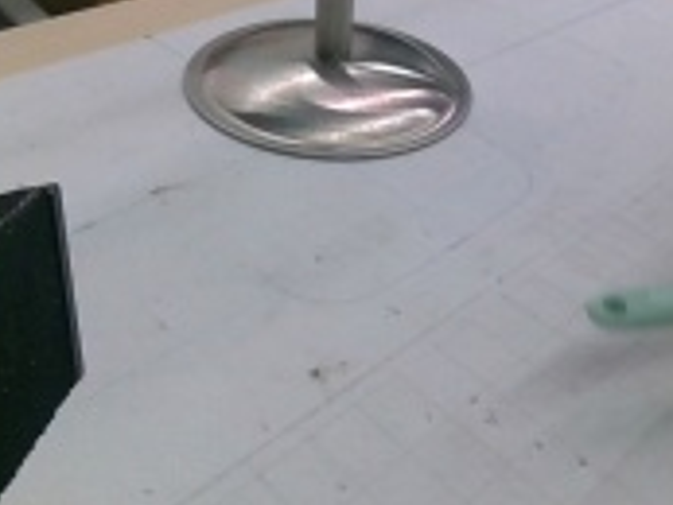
Tell me the distance between the camera and the point at (227, 180).
Answer: Around 0.374 m.
how far is it the point at (320, 157) to the point at (79, 145)
Answer: Around 0.109 m.
What is the depth value of the point at (320, 157)?
Answer: Around 0.391 m.
Is it the case that the point at (79, 145) is closer to the camera than the point at (546, 433)? Answer yes or no.
Answer: No.
Please report the distance between the lens and the point at (103, 405).
Answer: Around 0.273 m.
Check whether the distance from the camera to the point at (208, 64) exceeds 0.3 m. Answer yes or no.
Answer: Yes.
Is the point at (83, 390) less than 0.1 m out from the lens? Answer yes or no.
Answer: No.
What's the spatial distance between the point at (208, 64) and the point at (546, 433)?
Answer: Around 0.271 m.
